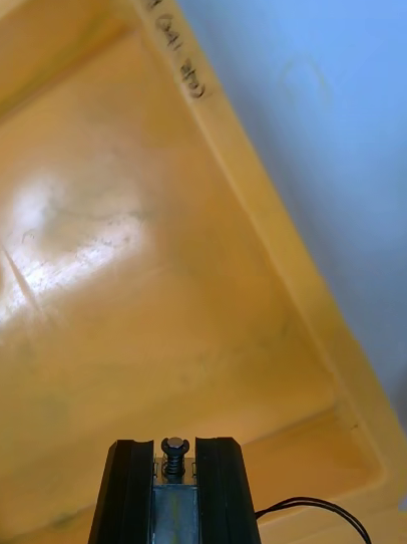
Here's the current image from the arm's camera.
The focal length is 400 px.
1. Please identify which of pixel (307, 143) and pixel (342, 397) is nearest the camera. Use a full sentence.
Of pixel (307, 143) and pixel (342, 397), the one in front from the camera's view is pixel (342, 397).
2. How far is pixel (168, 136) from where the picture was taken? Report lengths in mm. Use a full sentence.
The z-distance from the camera to pixel (168, 136) is 237 mm.
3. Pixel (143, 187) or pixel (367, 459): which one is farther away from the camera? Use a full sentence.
Comparing how far pixel (143, 187) and pixel (367, 459) are from the camera, the farther is pixel (143, 187).
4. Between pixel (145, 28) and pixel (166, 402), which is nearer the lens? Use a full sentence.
Comparing pixel (166, 402) with pixel (145, 28), the nearer to the camera is pixel (145, 28).
